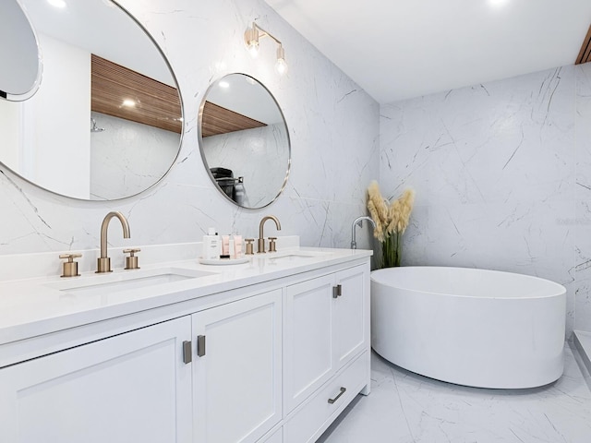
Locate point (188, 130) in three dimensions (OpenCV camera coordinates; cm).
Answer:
(-49, -41, 154)

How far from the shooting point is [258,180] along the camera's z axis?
1.94 metres

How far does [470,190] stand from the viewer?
329 centimetres

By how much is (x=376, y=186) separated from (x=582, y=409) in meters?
2.17

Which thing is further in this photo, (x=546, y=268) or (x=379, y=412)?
(x=546, y=268)

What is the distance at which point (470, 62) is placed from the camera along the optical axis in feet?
9.23

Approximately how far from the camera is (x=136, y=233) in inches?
52.4

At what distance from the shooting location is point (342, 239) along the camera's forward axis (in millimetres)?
2881

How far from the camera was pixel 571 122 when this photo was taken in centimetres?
289

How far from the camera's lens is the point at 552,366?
2086mm

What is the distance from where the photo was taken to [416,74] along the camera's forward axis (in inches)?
120

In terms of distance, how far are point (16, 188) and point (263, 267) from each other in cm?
83

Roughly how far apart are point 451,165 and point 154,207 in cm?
296

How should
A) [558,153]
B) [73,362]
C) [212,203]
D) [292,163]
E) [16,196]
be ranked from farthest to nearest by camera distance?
[558,153]
[292,163]
[212,203]
[16,196]
[73,362]

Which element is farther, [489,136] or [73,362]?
[489,136]

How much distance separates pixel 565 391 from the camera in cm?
207

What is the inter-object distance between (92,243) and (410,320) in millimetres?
1941

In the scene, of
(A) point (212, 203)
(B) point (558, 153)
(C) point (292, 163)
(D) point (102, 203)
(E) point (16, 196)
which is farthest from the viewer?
(B) point (558, 153)

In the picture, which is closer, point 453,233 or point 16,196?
point 16,196

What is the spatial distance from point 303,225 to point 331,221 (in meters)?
0.45

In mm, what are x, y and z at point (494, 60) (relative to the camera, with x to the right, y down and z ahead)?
(1644, -1331, 2787)

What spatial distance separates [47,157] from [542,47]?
10.8ft

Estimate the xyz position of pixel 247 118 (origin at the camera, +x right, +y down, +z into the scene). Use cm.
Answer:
(-27, -58, 190)
